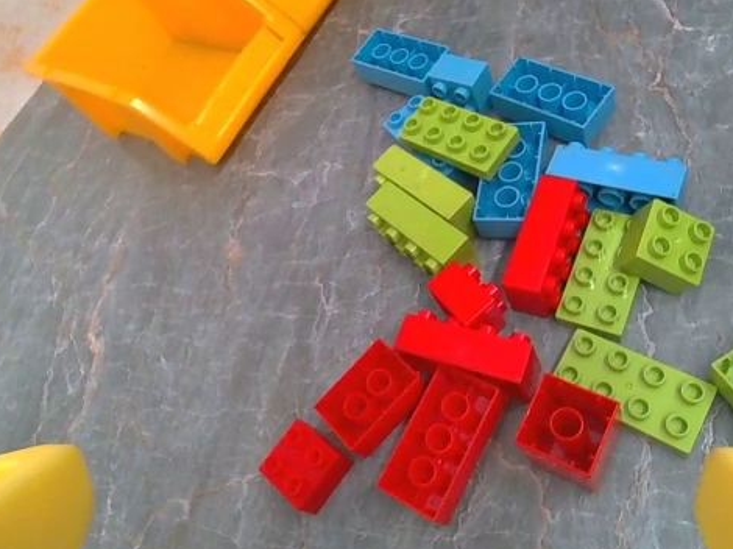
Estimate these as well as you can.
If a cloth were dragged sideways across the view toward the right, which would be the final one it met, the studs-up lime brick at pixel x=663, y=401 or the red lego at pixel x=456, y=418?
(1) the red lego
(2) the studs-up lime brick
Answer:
(2)
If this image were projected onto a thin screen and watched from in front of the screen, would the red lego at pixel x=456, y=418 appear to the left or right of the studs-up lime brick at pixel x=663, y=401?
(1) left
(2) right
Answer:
(1)
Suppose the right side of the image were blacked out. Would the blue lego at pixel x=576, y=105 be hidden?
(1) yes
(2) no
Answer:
(1)
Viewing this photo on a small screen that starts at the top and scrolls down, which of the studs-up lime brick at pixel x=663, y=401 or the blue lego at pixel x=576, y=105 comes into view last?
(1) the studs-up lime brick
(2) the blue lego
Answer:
(1)
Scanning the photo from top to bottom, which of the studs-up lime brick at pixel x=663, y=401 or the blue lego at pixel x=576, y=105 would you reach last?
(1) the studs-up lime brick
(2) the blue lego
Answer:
(1)
